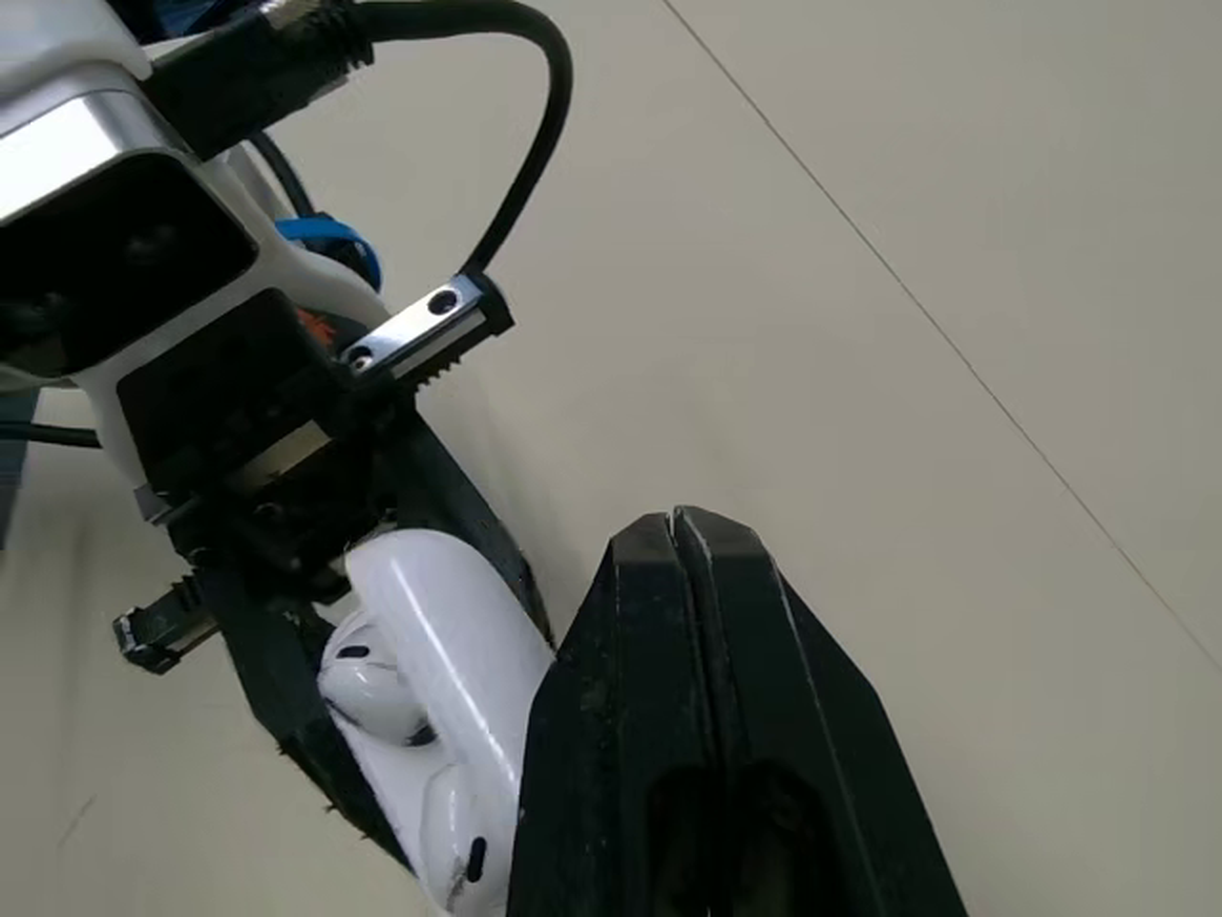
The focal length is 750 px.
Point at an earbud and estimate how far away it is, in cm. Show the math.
Location: (363, 686)
Endpoints: (339, 642), (396, 744)
Apparent size = sqrt((396 - 339)^2 + (744 - 642)^2) = 117 px
Physical size ≈ 1.5 cm
Depth = focal length * physical size / apparent size = 750 * 1.5 / 117 = 9.6 cm
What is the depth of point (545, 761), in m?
0.06
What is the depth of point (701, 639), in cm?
7.0
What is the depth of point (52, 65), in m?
0.10
